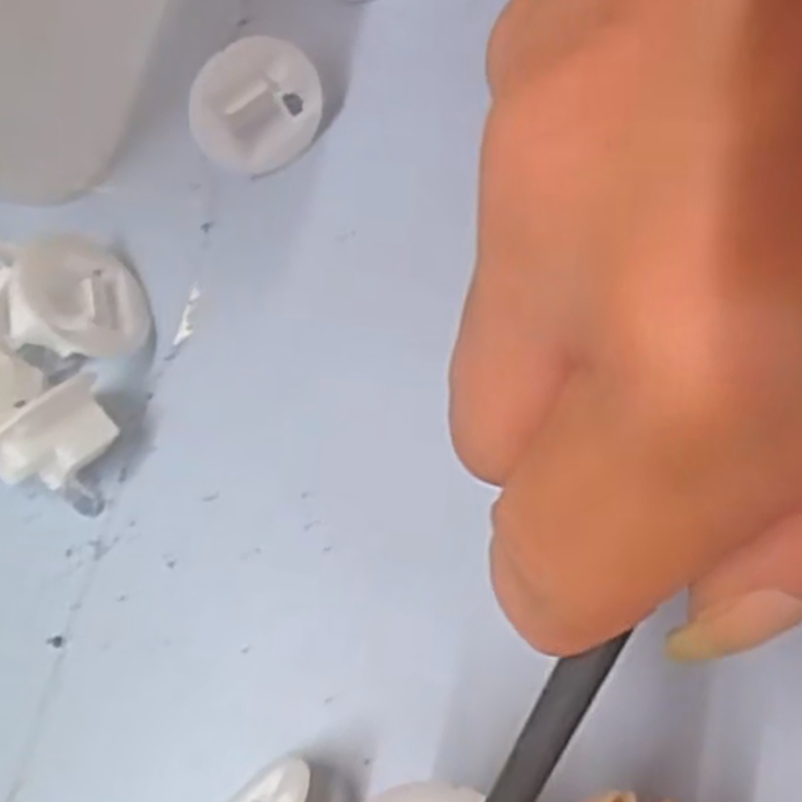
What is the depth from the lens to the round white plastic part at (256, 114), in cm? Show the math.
Edge pixels: (256, 35), (256, 177)
True size across the line of sight ≈ 3.4 cm
Size in pixels = 177 − 35 = 142 px
Focal length ≈ 1070 px
Distance = focal length × true size / size in pixels = 1070 × 3.4 / 142 = 25.6 cm
